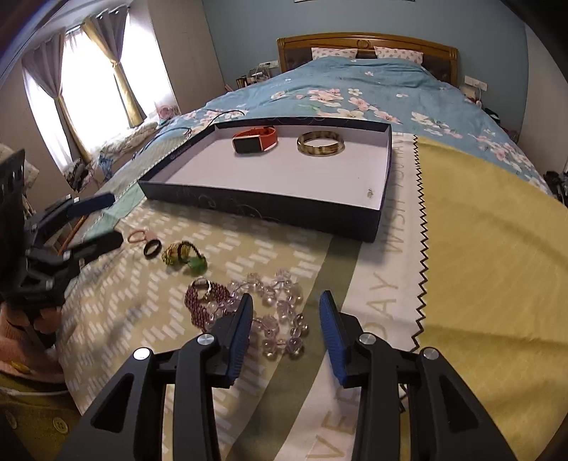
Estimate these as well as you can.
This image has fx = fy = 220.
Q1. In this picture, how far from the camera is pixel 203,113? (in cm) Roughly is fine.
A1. 94

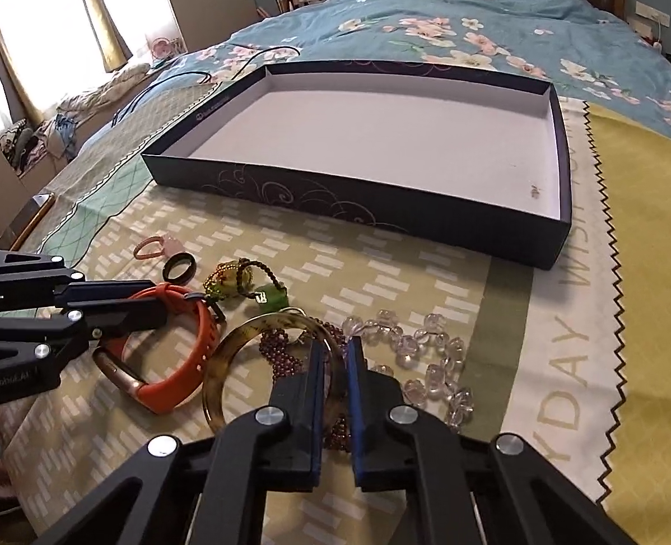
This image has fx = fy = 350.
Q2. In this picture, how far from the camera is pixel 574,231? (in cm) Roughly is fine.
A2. 16

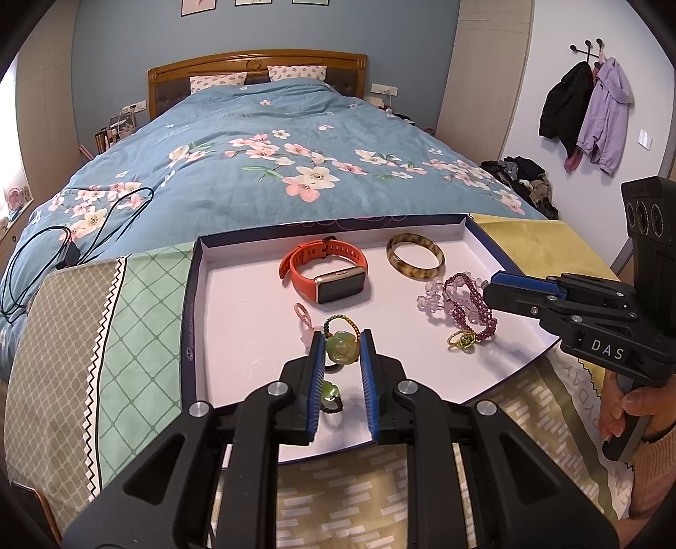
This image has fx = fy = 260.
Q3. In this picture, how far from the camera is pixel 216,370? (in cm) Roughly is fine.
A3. 15

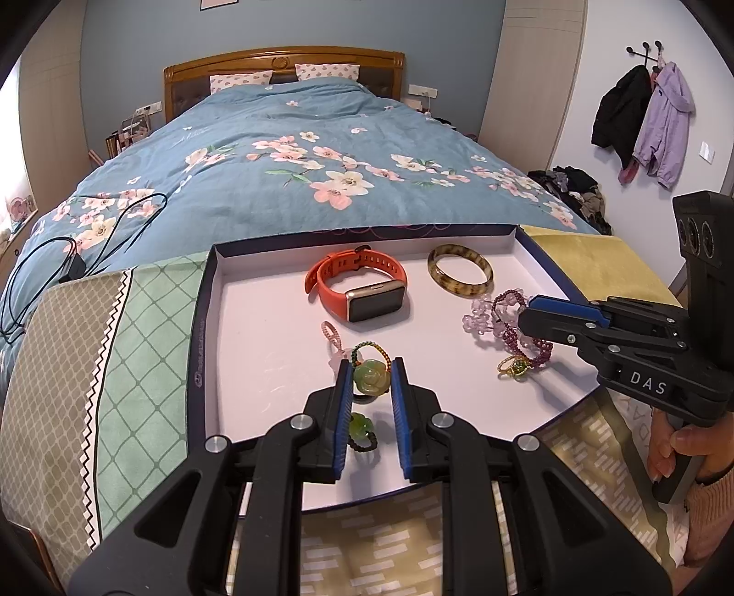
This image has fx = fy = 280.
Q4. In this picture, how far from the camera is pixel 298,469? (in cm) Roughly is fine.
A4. 6

